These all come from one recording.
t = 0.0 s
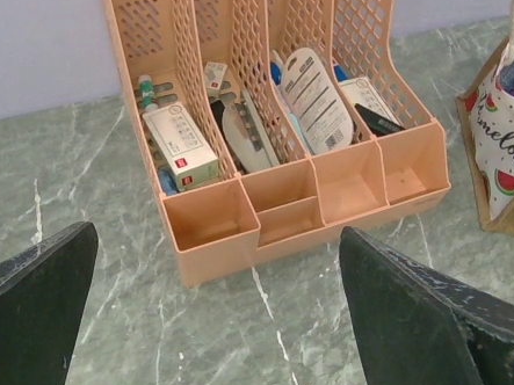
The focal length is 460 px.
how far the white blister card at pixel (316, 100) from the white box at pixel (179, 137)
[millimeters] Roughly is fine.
177 mm
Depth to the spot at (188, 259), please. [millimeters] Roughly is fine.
435 mm
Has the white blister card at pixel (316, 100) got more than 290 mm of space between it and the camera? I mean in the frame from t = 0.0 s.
Yes
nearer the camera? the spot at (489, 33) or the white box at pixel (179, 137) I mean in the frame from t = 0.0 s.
The white box at pixel (179, 137)
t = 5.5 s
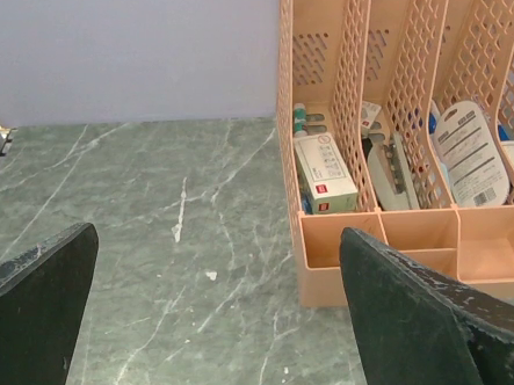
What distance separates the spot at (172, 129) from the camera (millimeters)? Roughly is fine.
688 mm
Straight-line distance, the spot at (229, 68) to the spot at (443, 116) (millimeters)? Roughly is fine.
299 mm
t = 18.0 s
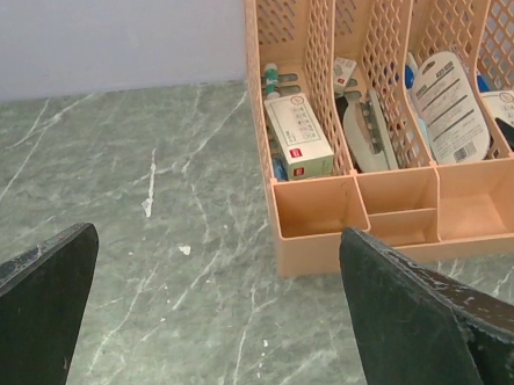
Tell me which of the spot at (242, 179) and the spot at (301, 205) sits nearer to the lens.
The spot at (301, 205)
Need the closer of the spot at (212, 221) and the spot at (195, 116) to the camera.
The spot at (212, 221)
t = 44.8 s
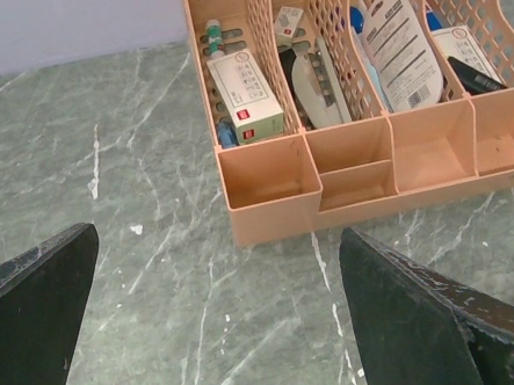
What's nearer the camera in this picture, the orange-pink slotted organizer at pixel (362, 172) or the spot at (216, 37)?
The orange-pink slotted organizer at pixel (362, 172)
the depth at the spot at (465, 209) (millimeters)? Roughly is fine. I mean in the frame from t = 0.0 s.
574 mm
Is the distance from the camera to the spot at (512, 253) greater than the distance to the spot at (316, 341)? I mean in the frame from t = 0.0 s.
Yes
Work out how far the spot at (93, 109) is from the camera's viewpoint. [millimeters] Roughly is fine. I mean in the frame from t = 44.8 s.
556 mm
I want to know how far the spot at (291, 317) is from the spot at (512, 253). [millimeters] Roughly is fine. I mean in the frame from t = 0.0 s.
272 mm
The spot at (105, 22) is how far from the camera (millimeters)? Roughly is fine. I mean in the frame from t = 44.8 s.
566 mm
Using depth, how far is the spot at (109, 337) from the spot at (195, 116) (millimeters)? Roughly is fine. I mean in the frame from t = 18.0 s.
309 mm
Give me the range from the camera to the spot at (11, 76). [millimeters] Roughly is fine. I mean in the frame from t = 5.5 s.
628 mm
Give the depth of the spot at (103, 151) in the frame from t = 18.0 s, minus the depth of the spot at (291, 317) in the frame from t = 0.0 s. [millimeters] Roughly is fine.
108 mm
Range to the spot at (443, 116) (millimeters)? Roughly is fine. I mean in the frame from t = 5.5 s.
627 mm
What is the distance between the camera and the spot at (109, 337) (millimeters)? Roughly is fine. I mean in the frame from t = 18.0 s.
458 mm
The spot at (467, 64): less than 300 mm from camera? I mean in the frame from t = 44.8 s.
No
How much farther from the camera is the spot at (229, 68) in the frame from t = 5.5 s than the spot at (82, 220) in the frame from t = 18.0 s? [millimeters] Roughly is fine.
105 mm
